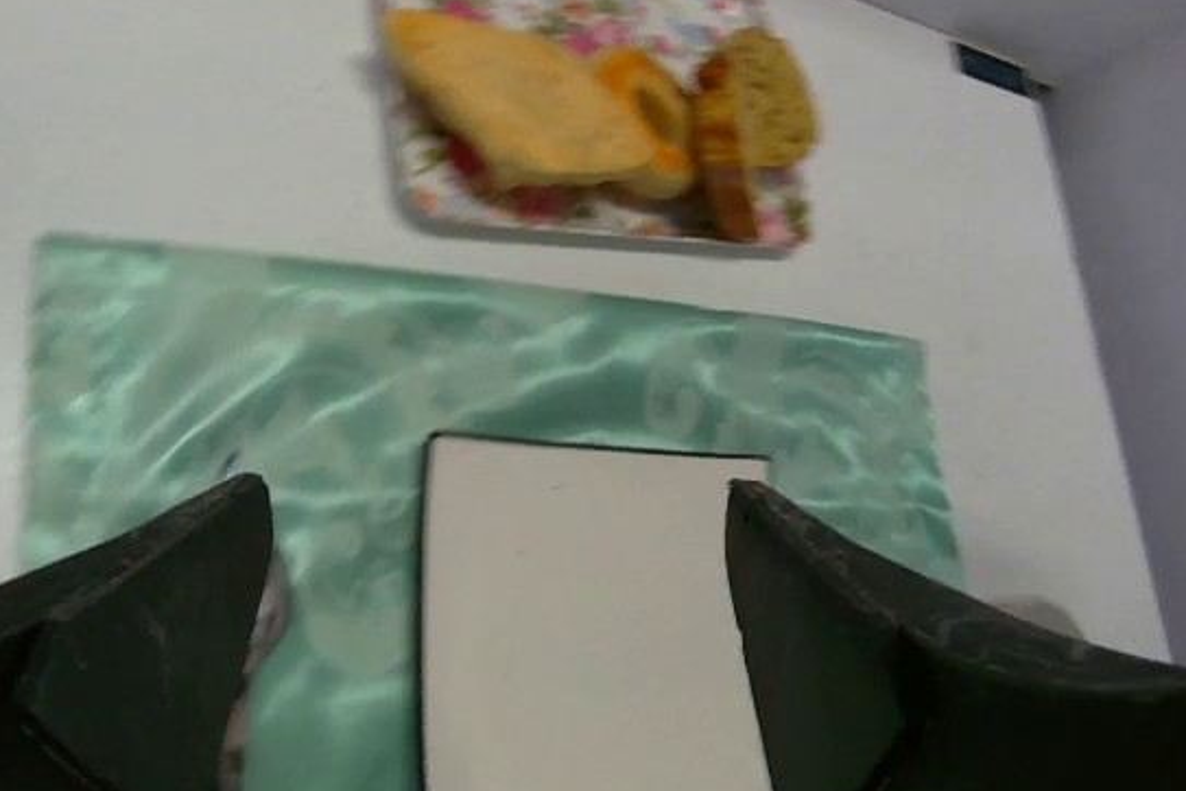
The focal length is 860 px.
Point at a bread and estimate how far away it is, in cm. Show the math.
Position in the image: (520, 97)
Edges: (434, 12), (591, 182)
Apparent size = sqrt((591 - 434)^2 + (182 - 12)^2) = 231 px
Real size ≈ 12.1 cm
Distance = focal length * real size / apparent size = 860 * 12.1 / 231 = 45.0 cm
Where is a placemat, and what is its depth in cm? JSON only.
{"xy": [184, 366], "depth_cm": 38.2}
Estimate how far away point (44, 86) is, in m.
0.389
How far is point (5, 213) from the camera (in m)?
0.368
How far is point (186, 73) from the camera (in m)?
0.422
